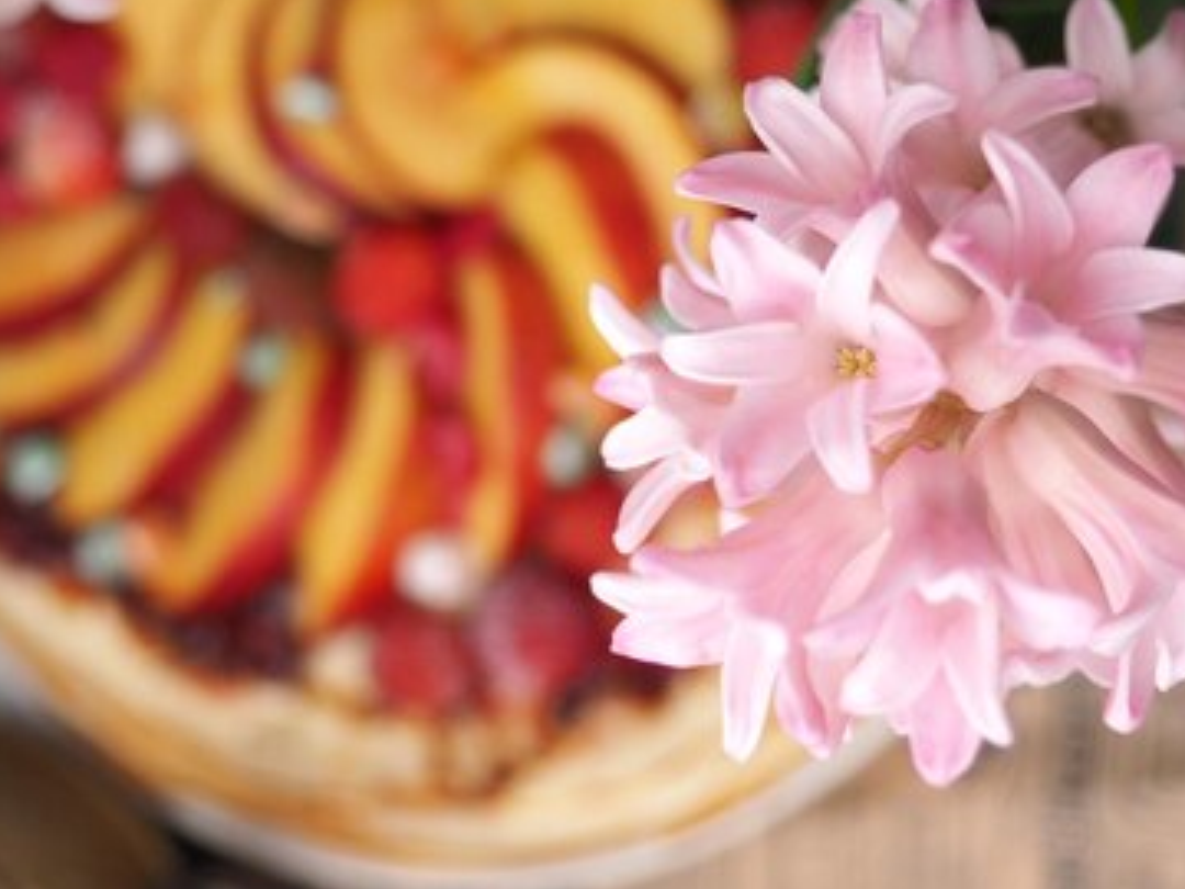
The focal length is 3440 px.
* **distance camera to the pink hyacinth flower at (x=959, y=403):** 15.1 inches
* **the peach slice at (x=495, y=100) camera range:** 26.1 inches
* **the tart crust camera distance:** 28.1 inches
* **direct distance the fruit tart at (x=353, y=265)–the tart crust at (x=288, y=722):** 3.9 inches
